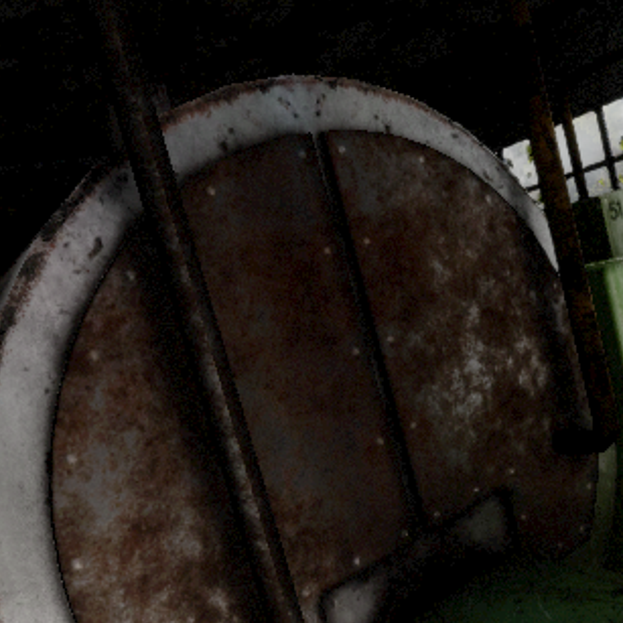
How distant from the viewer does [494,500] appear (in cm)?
337

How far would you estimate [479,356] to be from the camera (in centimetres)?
339

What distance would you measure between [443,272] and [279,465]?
1332 millimetres

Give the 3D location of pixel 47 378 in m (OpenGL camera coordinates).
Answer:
(-0.92, -0.24, -2.25)

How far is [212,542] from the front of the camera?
8.02 ft

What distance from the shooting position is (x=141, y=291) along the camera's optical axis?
244cm

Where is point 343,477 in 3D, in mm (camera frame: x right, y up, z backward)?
(144, -747, -2818)

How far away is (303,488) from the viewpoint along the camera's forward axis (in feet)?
8.86

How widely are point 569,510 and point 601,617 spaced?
4.42 ft

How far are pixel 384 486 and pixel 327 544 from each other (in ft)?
1.30

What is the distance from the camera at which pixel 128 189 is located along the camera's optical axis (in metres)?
2.52

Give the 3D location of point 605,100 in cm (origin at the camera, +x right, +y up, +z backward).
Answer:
(604, 425, -1379)

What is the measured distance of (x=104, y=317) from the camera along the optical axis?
92.5 inches

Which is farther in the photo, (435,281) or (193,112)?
(435,281)

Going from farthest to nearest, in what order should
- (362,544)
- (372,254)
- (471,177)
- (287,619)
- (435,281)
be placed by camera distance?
(471,177)
(435,281)
(372,254)
(362,544)
(287,619)

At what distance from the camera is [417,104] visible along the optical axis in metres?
3.42

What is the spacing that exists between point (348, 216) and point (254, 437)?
1106 millimetres

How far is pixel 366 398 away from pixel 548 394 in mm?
1310

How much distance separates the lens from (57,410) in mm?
2214

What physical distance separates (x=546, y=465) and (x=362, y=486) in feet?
4.28

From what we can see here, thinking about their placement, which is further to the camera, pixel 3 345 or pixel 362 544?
pixel 362 544

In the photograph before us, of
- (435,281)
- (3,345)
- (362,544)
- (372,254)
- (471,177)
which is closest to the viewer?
(3,345)

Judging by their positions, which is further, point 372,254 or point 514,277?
point 514,277
